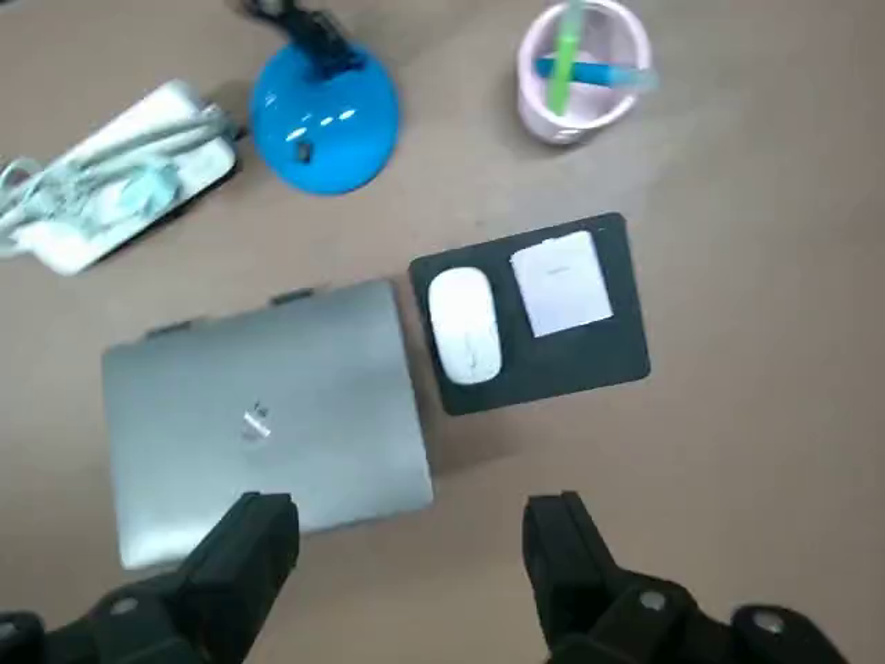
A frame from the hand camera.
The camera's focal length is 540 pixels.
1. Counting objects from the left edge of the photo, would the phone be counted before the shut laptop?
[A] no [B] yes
[A]
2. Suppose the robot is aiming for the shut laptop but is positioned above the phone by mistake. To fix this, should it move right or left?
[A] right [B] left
[B]
